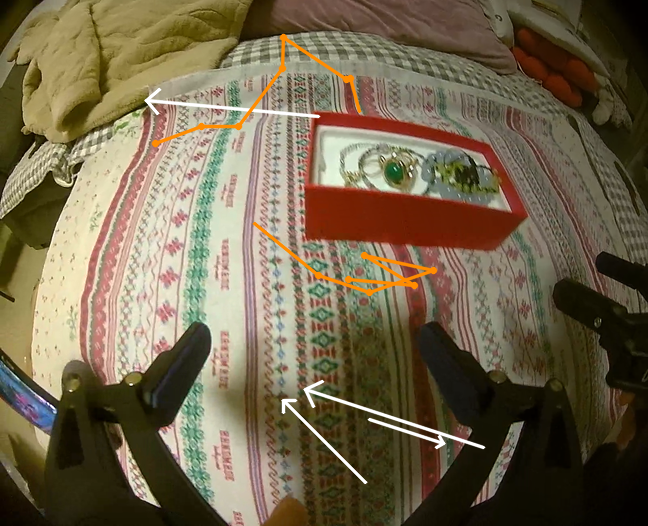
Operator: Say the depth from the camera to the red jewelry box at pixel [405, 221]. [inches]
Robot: 6.6 in
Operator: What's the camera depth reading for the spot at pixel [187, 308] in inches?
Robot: 6.5 in
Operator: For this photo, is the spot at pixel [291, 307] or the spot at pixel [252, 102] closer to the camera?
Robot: The spot at pixel [291, 307]
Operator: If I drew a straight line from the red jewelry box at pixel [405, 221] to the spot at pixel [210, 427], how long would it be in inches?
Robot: 7.8 in
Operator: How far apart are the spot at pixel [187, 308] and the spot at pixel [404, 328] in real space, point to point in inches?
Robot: 6.2 in
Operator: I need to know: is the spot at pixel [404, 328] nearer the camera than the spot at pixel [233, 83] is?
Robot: Yep
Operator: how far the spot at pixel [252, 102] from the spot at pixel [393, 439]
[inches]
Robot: 15.5 in
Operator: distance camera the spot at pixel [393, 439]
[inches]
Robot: 4.9 in
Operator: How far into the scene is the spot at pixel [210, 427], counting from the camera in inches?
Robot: 5.0 in
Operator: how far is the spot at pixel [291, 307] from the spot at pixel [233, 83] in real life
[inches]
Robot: 12.3 in
